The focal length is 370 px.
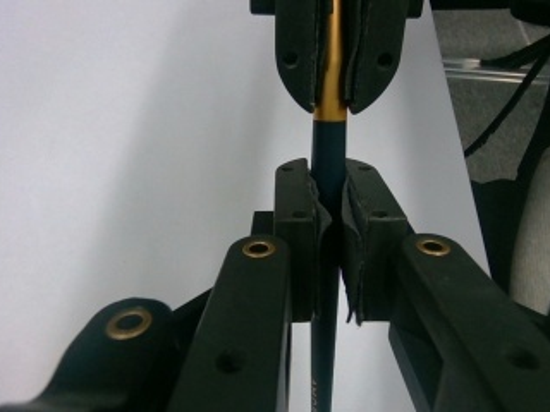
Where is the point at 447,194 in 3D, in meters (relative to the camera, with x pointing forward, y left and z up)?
(0.204, -0.097, 0.006)

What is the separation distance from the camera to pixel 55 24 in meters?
0.306

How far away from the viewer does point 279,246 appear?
2.99 inches

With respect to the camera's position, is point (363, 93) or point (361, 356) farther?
point (361, 356)

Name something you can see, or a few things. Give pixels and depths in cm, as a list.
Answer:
- thin pen (329, 162): 9.4 cm

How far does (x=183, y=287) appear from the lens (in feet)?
0.603

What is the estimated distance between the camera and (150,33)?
0.970ft

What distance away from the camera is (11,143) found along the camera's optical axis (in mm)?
239

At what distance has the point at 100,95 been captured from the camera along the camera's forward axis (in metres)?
0.260

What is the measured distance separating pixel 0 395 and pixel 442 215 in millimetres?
222

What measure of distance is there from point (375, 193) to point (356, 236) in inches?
0.50

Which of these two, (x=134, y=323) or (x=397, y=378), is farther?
(x=397, y=378)

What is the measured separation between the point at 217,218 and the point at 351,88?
0.140 meters

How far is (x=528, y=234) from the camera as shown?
0.230 m

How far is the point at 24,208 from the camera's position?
8.39 inches

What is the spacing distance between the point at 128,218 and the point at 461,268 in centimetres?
18.1

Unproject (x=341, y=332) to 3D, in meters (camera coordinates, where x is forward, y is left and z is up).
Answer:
(0.168, -0.030, -0.058)

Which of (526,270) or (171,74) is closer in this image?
(526,270)
